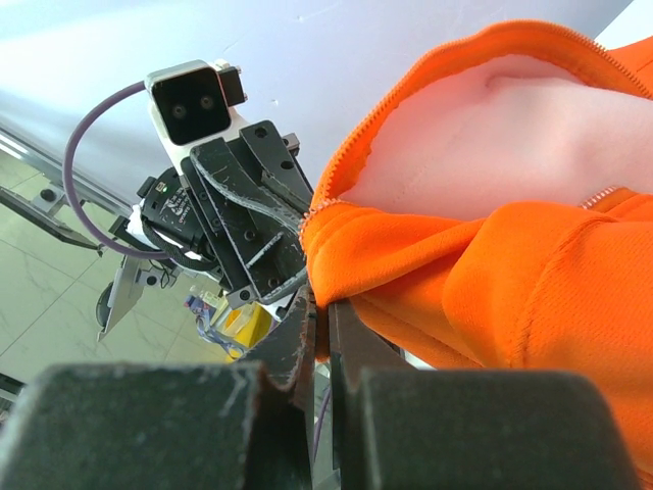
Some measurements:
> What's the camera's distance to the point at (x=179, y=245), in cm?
31.5 centimetres.
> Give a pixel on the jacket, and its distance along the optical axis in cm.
(x=490, y=235), 12.6 centimetres
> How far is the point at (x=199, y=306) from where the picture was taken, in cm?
241.9 centimetres.
